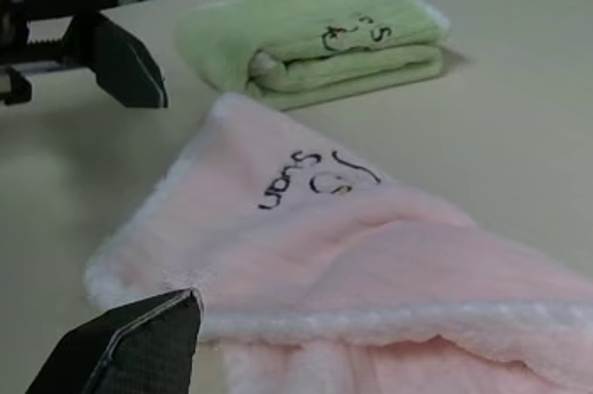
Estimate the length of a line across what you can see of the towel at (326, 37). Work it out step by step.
Real size ≈ 16.8 cm
Endpoints: (191, 65), (440, 15)
Size in the image = sqrt((440 - 191)^2 + (65 - 15)^2) = 254 px
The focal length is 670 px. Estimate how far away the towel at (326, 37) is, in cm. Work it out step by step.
Distance = focal length * real size / size in the image = 670 * 16.8 / 254 = 44.3 cm
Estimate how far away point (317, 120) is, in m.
0.406
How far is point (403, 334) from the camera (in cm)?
20.9
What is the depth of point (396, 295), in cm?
23.3
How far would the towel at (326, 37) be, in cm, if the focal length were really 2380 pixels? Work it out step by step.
Distance = focal length * real size / size in the image = 2380 * 16.8 / 254 = 157.4 cm
